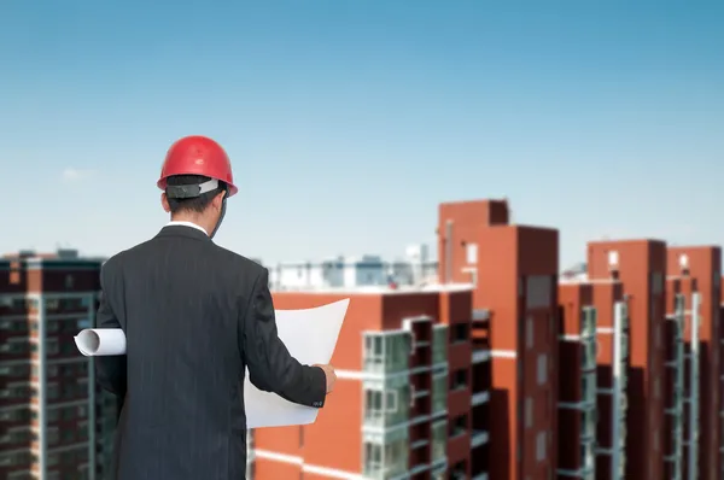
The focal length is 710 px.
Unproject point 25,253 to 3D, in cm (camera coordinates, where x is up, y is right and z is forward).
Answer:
(-114, -2754, 5853)

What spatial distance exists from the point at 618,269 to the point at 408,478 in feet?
80.7

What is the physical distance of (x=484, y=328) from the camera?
1268 inches

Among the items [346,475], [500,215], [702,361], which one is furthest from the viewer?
[702,361]

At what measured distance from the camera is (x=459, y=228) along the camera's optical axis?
33.3 meters

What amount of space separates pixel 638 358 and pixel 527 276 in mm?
15759

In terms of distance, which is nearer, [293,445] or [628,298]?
[293,445]

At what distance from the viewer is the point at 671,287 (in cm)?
4841

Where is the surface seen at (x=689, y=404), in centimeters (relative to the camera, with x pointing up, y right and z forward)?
(-1207, 2401, 5234)

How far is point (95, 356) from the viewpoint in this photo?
2773 millimetres

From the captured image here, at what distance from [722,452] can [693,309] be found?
14.2m

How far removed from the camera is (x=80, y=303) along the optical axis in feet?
189

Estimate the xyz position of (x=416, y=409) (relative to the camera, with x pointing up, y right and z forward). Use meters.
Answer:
(-6.33, 2.05, 26.66)

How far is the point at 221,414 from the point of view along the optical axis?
2.82 metres

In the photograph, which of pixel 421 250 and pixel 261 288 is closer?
pixel 261 288

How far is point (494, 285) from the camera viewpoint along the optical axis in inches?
1248

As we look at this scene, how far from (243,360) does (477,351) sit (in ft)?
96.7

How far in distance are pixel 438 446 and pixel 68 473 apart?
40.1 m

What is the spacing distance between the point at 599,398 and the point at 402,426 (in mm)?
20866

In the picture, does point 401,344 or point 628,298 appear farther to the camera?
point 628,298

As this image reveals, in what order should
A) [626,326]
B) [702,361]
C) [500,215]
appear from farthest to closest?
[702,361] > [626,326] > [500,215]

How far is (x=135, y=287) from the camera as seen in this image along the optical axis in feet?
9.39

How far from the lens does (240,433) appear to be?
288 cm
